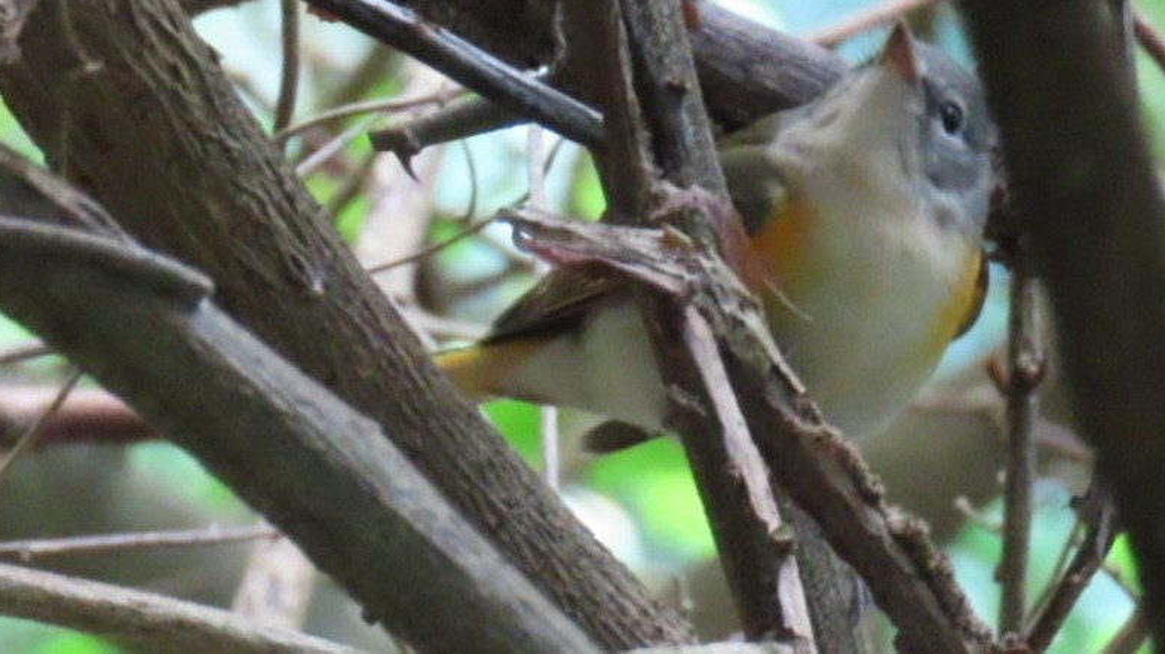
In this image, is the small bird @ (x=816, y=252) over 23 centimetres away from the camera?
Yes
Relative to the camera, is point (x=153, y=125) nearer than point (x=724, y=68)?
Yes
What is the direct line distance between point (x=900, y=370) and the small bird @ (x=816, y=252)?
~2.5 centimetres
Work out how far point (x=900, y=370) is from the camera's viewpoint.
~47.8 centimetres
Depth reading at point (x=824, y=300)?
~46.8 centimetres
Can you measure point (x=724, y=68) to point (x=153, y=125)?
~11.0 centimetres
